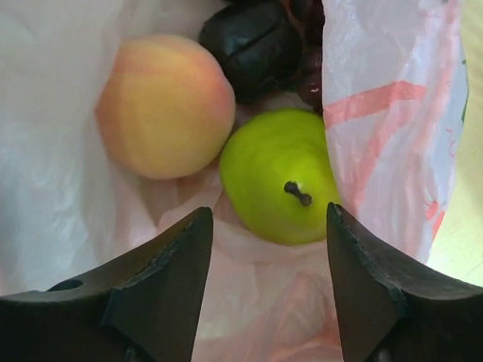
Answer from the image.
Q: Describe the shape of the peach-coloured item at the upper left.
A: It is roundish, like a slightly uneven ball.
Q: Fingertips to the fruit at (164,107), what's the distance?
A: approx 7.5 cm
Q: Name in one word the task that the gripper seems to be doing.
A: Grasping
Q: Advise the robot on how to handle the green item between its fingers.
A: Close the fingers gently around its sides so that it isn't bruised, and avoid catching the thin plastic around it.
